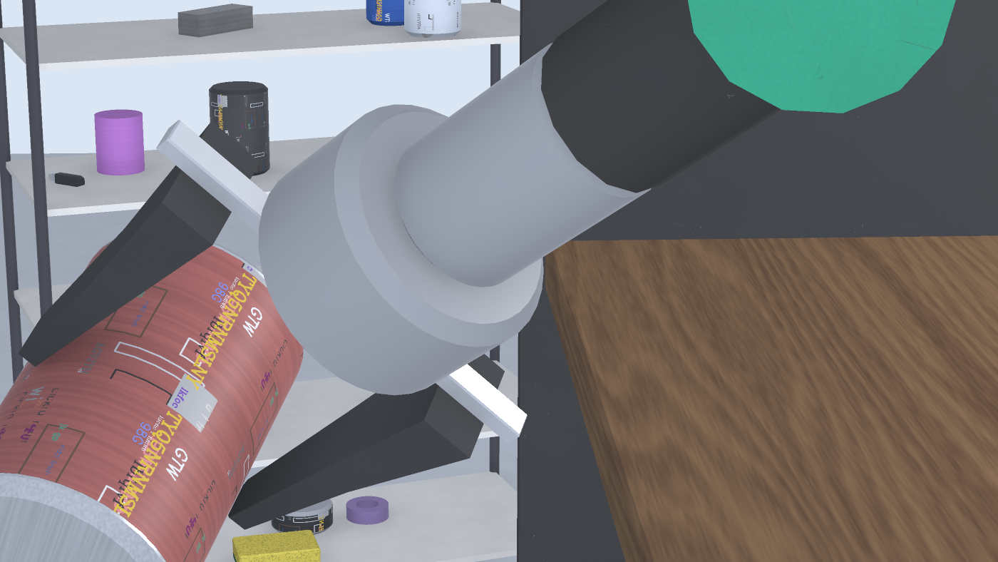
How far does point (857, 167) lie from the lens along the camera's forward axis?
1256 mm

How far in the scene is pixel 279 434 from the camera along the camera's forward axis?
274.7 centimetres

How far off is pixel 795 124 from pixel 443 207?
773 mm

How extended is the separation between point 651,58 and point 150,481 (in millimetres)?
211

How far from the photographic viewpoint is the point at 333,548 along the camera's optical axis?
282.4 cm

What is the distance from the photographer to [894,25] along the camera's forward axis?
415mm

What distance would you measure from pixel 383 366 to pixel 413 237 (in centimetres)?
3.6

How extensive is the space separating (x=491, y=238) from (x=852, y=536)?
32.6cm

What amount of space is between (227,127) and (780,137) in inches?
57.89

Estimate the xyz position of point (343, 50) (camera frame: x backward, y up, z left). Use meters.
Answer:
(-2.556, 0.281, 0.190)

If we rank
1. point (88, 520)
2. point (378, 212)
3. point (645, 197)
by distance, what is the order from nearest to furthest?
point (378, 212) → point (88, 520) → point (645, 197)

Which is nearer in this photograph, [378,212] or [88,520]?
[378,212]

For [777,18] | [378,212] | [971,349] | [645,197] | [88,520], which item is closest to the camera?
[777,18]

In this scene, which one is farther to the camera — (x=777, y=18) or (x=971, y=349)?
(x=971, y=349)

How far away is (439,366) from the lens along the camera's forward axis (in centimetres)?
52.8

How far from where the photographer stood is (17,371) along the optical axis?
280.1cm

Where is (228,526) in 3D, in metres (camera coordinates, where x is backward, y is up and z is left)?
(-2.897, -0.339, 0.374)

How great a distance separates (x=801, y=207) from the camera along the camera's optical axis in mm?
1261

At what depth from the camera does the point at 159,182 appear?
2611 mm

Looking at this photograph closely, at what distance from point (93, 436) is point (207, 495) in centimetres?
3.9

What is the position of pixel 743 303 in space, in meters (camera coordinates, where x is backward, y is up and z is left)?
(-1.074, -0.011, -0.125)

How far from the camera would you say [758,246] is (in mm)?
1184
